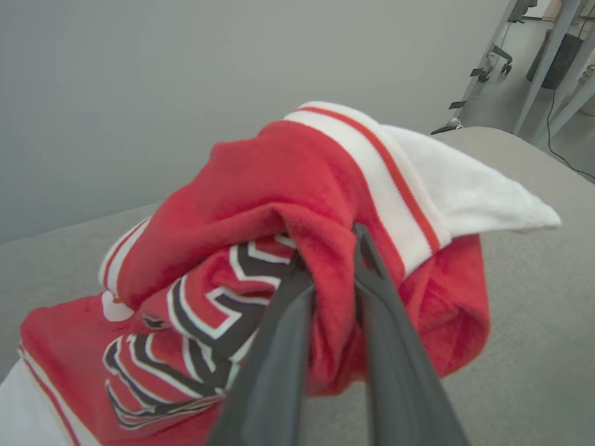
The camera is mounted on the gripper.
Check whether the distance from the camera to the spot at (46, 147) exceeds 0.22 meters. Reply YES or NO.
YES
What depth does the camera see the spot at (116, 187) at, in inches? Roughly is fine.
~21 inches
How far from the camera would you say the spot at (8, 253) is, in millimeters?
~285 millimeters
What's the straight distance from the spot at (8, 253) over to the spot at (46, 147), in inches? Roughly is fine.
~9 inches
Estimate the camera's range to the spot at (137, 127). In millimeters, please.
~478 millimeters
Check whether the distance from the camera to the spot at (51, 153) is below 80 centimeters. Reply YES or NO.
YES
